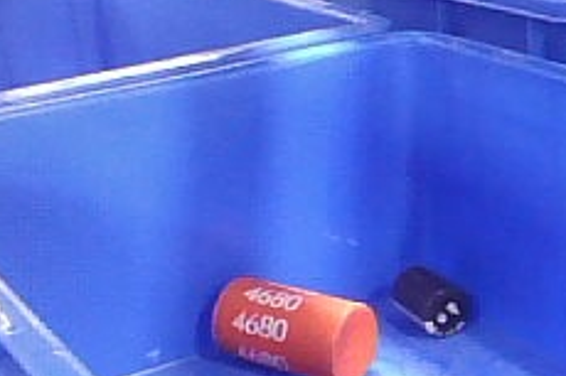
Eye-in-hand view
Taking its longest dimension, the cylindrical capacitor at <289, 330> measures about 3.6 in.
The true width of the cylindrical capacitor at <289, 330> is 1.7 in.
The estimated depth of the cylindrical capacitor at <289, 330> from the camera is 24.8 in.
